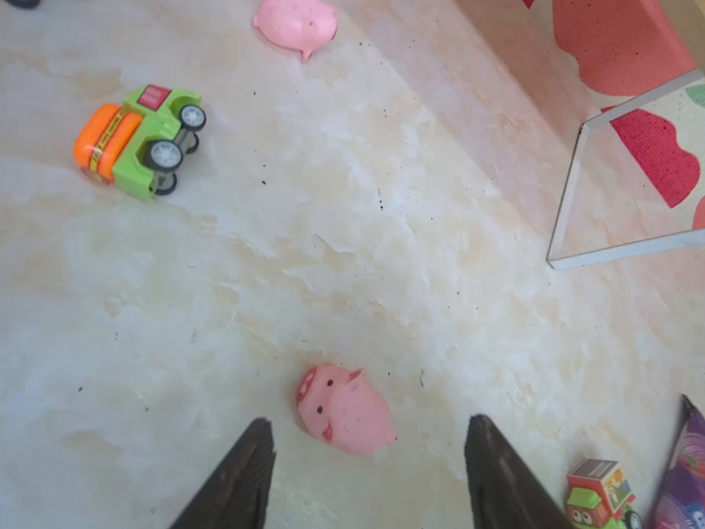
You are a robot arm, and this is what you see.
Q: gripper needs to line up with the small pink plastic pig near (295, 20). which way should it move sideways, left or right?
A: left
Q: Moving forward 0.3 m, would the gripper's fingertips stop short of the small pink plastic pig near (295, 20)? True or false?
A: False
